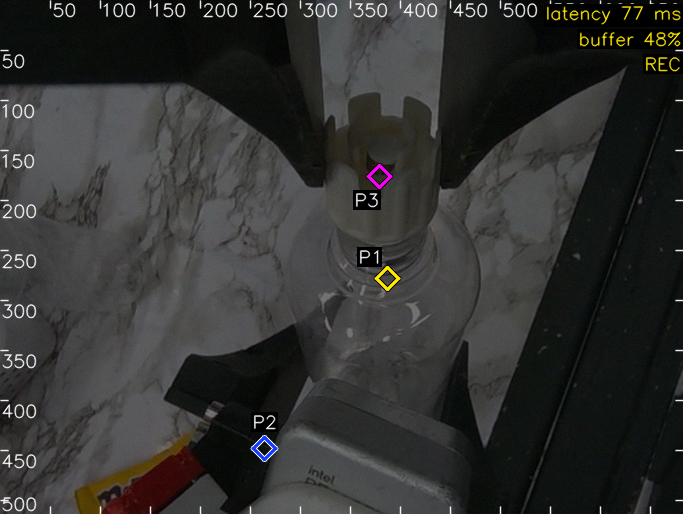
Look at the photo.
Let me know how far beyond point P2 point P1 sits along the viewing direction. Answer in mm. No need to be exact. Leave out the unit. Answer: 49
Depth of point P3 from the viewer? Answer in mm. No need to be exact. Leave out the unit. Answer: 139
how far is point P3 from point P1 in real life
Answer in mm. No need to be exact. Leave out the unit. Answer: 37
